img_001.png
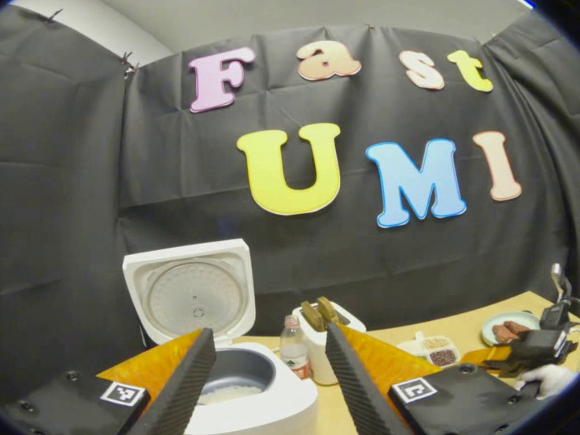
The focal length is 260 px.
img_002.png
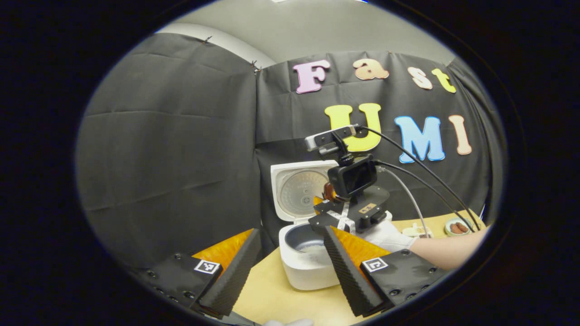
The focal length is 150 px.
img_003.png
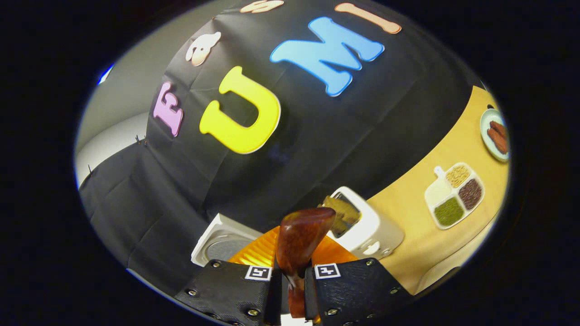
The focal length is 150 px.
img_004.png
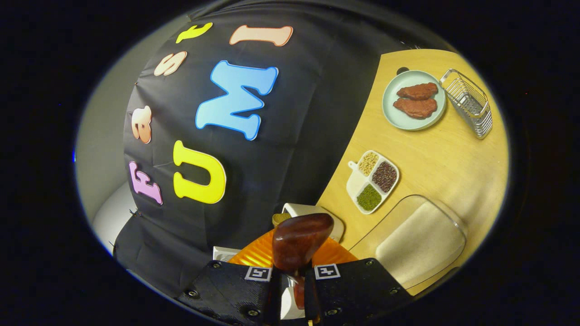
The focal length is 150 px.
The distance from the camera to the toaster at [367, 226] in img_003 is 22.4cm.
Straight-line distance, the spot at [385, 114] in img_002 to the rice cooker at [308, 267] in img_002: 96.3cm.
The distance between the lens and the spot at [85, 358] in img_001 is 47.9cm.
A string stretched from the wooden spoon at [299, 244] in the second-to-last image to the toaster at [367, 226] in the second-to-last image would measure 22.2cm.
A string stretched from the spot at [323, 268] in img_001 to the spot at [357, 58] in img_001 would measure 95.1cm.
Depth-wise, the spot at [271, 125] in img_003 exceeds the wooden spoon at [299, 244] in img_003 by 39.8cm.
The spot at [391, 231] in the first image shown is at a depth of 81.6cm.
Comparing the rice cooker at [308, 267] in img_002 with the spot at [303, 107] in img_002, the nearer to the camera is the rice cooker at [308, 267] in img_002.
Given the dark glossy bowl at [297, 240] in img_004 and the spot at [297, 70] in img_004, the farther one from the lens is the spot at [297, 70] in img_004.
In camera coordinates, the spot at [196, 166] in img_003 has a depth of 65.8cm.
